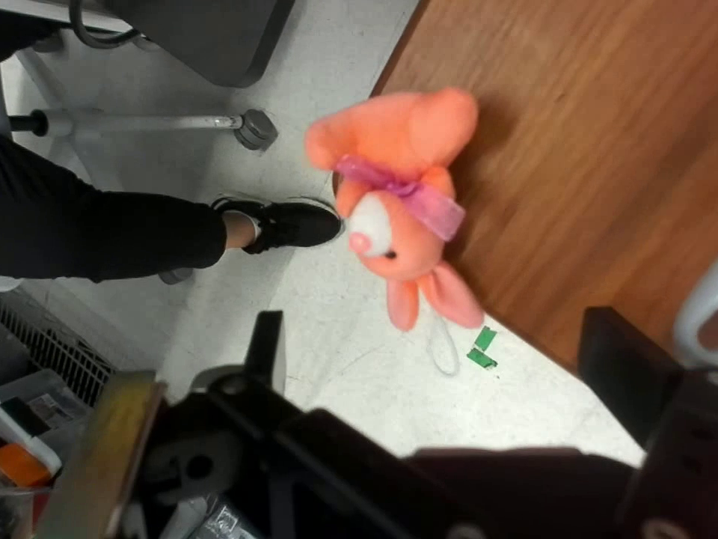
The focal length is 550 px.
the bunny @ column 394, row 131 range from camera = 17.7 centimeters
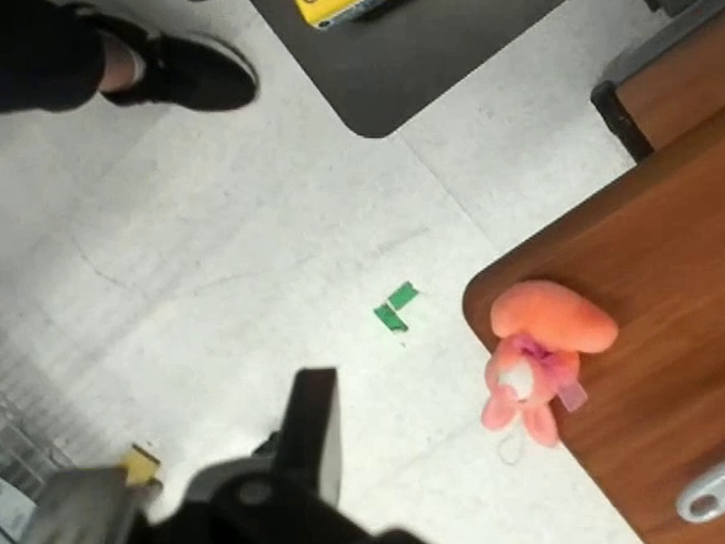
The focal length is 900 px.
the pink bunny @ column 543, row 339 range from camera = 38.7 centimeters
